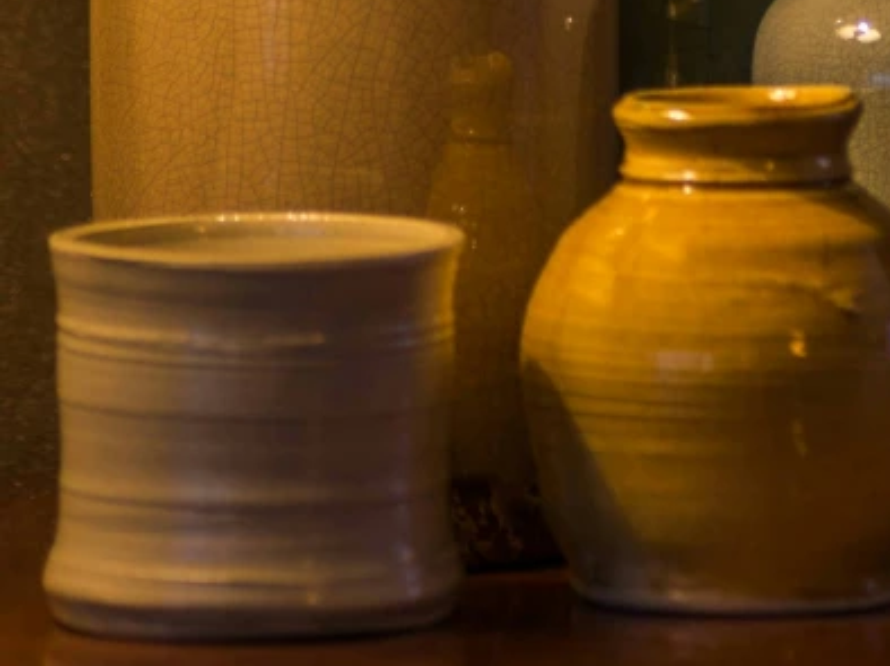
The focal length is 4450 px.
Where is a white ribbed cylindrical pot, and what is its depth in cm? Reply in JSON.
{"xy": [254, 425], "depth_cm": 88.9}
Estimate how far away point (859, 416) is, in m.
0.899
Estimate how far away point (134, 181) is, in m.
0.975
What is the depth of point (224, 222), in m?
0.936
